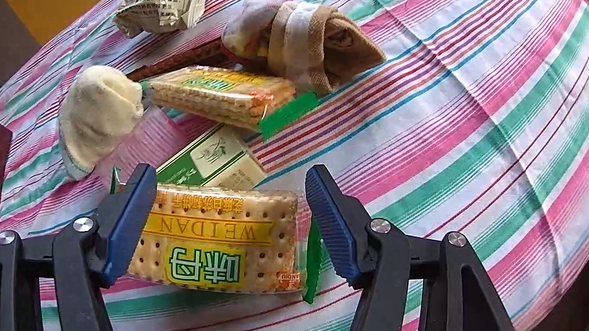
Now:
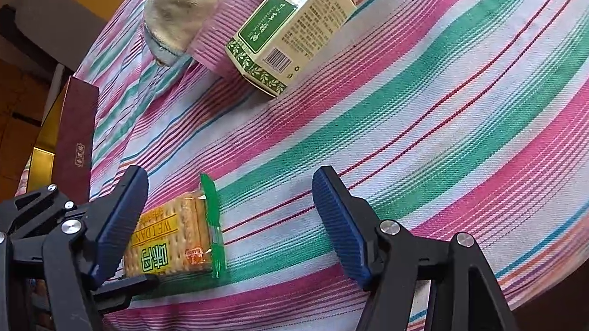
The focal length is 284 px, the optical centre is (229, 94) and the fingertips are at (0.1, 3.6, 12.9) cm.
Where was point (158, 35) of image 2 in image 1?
[71, 150]
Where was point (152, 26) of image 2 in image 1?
[66, 137]
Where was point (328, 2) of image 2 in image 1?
[238, 178]
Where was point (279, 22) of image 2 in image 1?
[186, 188]
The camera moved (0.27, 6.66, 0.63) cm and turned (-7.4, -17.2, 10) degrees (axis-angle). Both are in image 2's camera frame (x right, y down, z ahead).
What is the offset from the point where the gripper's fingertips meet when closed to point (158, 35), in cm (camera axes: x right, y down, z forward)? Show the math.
Match in image 1: (71, 150)
Lens distortion: too large to triangulate
Depth ~ 18.3 cm
Right of the camera ~ -4.8 cm
Down from the camera ~ -3.9 cm
Offset = (right, down, depth) - fingertips = (-4.8, -3.9, 18.3) - (0.1, 3.6, 12.9) = (-4.9, -7.5, 5.4) cm
Between the fingers? no
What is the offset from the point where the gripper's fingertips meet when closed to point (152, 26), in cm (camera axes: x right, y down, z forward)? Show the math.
Match in image 1: (66, 137)
Lens distortion: too large to triangulate
Depth ~ 18.8 cm
Right of the camera ~ -5.4 cm
Down from the camera ~ -4.7 cm
Offset = (right, down, depth) - fingertips = (-5.4, -4.7, 18.8) - (0.1, 3.6, 12.9) = (-5.5, -8.3, 5.9) cm
Between the fingers? no
